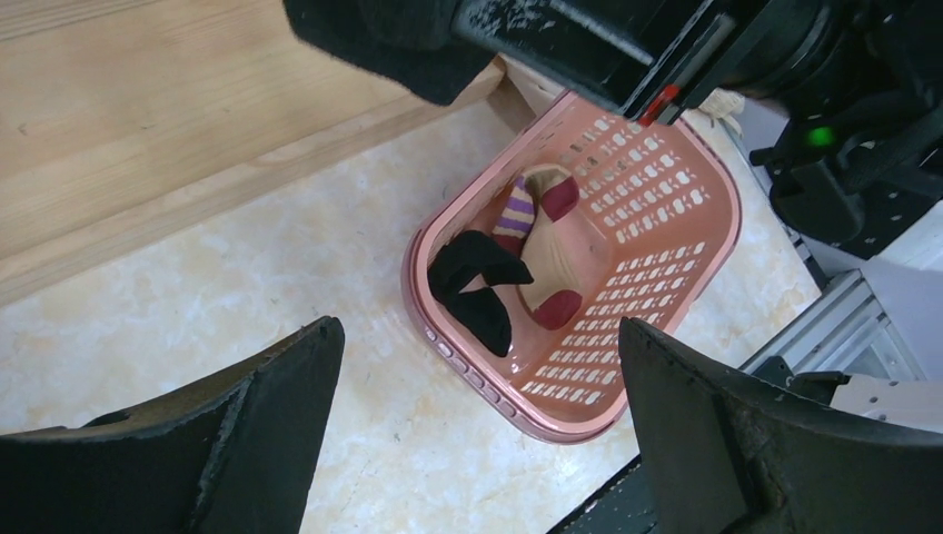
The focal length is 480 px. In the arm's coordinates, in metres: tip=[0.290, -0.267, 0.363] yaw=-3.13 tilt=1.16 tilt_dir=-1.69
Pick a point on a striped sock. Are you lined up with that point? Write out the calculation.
Striped sock: at (543, 239)
Going straight down, the gripper lands at: (380, 379)
Gap right in the image ≈ 0.160 m
Gap up in the image ≈ 0.146 m
Image right, in the arm's axes = (cos(yaw), sin(yaw)) = (cos(-3.13), sin(-3.13)) = (-1.000, -0.012)
Image up, in the arm's axes = (-sin(yaw), cos(yaw)) = (0.012, -1.000)
Move = gap right · image right + gap up · image up = 0.160 · (-1.000, -0.012) + 0.146 · (0.012, -1.000) = (-0.158, -0.148) m
Goal = tip + move = (0.290, -0.267) + (-0.158, -0.148) = (0.132, -0.415) m
Length of the move = √((-0.158)² + (-0.148)²) = 0.216 m
Lined up (within 0.02 m)? 0.216 ≥ 0.02, so no
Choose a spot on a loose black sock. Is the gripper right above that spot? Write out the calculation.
Loose black sock: at (483, 316)
Going straight down, the gripper lands at: (380, 379)
Gap right in the image ≈ 0.097 m
Gap up in the image ≈ 0.062 m
Image right, in the arm's axes = (cos(yaw), sin(yaw)) = (cos(-3.13), sin(-3.13)) = (-1.000, -0.012)
Image up, in the arm's axes = (-sin(yaw), cos(yaw)) = (0.012, -1.000)
Move = gap right · image right + gap up · image up = 0.097 · (-1.000, -0.012) + 0.062 · (0.012, -1.000) = (-0.096, -0.063) m
Goal = tip + move = (0.290, -0.267) + (-0.096, -0.063) = (0.194, -0.330) m
Length of the move = √((-0.096)² + (-0.063)²) = 0.115 m
Lined up (within 0.02 m)? 0.115 ≥ 0.02, so no
